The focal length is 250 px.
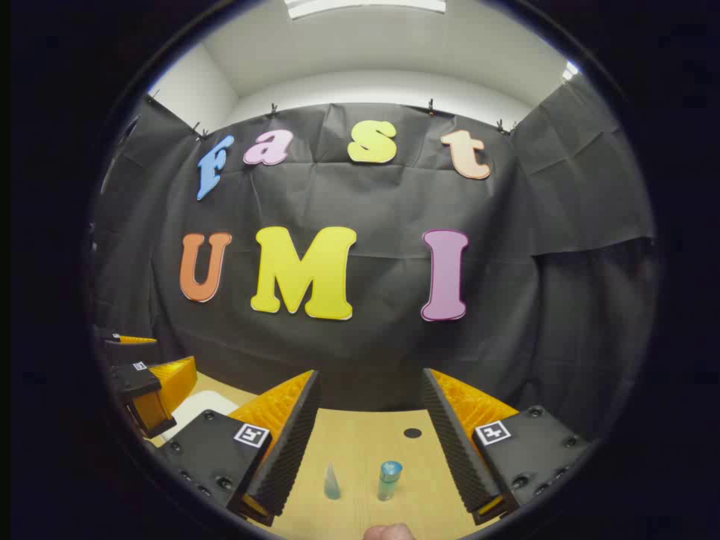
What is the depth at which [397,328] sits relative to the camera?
68.5cm

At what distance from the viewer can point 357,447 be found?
0.458 meters

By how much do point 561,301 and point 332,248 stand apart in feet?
2.860

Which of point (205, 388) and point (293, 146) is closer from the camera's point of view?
point (205, 388)

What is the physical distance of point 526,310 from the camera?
0.700 m

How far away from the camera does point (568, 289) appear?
614mm

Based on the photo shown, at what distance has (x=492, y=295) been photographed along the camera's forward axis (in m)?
0.723

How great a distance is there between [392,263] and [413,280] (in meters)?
0.087

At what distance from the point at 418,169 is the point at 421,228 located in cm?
30.5

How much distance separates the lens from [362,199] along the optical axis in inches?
32.08

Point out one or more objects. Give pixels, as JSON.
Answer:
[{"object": "blue cap", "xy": [391, 467]}, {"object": "clear cone-shaped bottle", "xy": [332, 482]}]

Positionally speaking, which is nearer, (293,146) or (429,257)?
(429,257)

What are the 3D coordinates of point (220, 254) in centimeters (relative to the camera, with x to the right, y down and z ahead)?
(-56.7, -7.3, 84.5)

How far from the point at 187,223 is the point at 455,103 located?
171.3cm

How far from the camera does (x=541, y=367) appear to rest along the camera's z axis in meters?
0.638

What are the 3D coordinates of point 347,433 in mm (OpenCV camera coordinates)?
(-43, 535, 533)

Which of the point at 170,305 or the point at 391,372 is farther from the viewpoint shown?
the point at 170,305

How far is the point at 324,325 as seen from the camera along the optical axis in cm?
71.8
